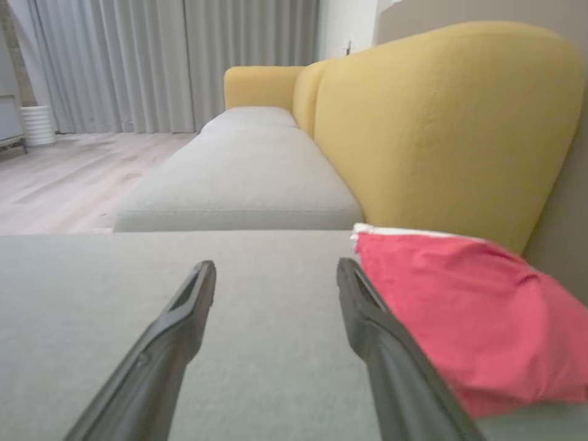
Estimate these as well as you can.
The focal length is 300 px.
### Which of the point at 216,326 or the point at 450,65 is the shorter distance from the camera?
The point at 216,326

### need distance the point at 216,326 to the point at 331,251
18.7 cm

### Could you estimate how far the point at 35,229 is from the camera?
122.2 cm

### Who is nearer to the camera, the point at 427,325 or the point at 522,217?
The point at 427,325

### Find the distance between the point at 331,251 and the camera.
38.9 cm

### How far into the scene is the point at 87,67, counting from the camera?
325.6 cm

